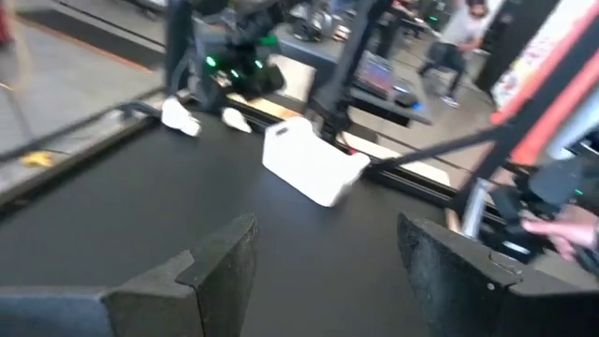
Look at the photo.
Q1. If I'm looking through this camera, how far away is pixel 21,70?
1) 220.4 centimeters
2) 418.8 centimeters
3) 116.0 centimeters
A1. 1

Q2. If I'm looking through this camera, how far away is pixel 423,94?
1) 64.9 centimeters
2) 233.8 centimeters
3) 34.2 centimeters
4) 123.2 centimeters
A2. 4

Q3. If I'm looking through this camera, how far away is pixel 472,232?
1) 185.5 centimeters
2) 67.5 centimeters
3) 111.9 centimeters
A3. 2

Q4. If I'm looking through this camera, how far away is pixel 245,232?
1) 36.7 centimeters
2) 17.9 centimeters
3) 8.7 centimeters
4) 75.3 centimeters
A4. 3

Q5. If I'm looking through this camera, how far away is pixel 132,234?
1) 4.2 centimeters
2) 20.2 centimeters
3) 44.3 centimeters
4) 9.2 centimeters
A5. 3

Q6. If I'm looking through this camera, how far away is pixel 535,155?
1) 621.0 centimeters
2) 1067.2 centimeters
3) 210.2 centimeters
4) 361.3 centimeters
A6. 4

